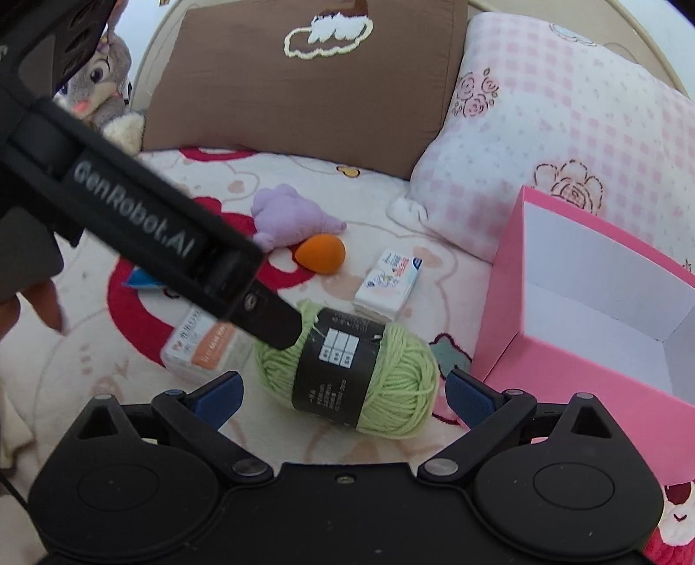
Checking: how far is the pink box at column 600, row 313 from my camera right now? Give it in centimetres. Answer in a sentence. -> It's roughly 30.0cm from the lens.
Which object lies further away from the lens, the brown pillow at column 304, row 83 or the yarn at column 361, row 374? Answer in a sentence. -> The brown pillow is deeper.
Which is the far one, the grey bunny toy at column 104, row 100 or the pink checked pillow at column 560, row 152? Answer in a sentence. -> My answer is the grey bunny toy.
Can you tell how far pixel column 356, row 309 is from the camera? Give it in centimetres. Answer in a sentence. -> I'd estimate 29.5cm.
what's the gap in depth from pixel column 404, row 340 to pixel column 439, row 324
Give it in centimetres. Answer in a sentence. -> My estimate is 9.6cm.
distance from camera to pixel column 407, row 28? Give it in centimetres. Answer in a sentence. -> It's 32.2cm away.
